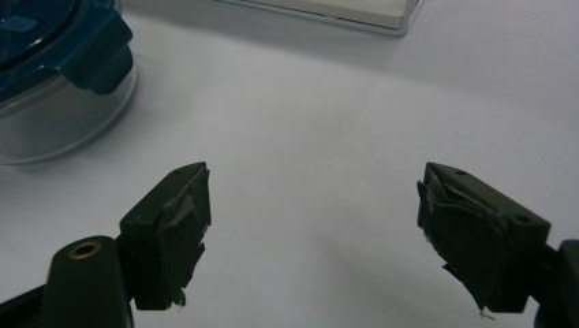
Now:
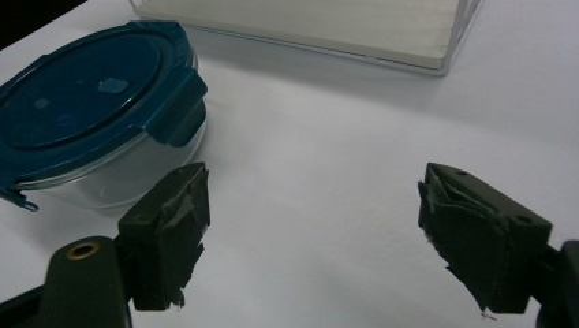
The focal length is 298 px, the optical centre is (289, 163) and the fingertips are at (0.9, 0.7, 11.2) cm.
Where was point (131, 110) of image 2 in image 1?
[43, 52]
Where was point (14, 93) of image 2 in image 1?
out of view
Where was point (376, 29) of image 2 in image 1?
out of view
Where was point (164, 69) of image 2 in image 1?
[81, 9]
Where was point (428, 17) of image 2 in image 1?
out of view
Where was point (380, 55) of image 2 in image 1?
[337, 14]
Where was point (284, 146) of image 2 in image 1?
[228, 102]
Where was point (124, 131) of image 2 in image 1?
[35, 72]
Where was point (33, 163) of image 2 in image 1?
out of view
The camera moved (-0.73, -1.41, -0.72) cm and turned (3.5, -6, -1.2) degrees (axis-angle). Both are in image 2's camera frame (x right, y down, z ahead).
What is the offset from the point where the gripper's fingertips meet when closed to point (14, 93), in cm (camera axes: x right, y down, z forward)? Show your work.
Same point in image 1: out of view, so can't triangulate
Depth by eye ≈ 19.9 cm
Right of the camera = (x - centre x) · depth / focal length = (14 - 289) · 19.9 / 298 = -18.4 cm
Down from the camera = (y - centre y) · depth / focal length = (93 - 163) · 19.9 / 298 = -4.7 cm
From the fingertips = (right, down, depth) - fingertips = (-18.4, -4.7, 19.9) - (0.9, 0.7, 11.2) = (-19.3, -5.4, 8.7) cm
Would closing now pinch that exact spot? no
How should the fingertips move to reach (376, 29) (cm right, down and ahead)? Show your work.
Same point in image 1: out of view, so can't triangulate
Depth by eye ≈ 25.8 cm
Right of the camera = (x - centre x) · depth / focal length = (376 - 289) · 25.8 / 298 = 7.5 cm
Down from the camera = (y - centre y) · depth / focal length = (29 - 163) · 25.8 / 298 = -11.6 cm
From the fingertips = (right, down, depth) - fingertips = (7.5, -11.6, 25.8) - (0.9, 0.7, 11.2) = (6.6, -12.3, 14.6) cm
Would closing now pinch that exact spot? no
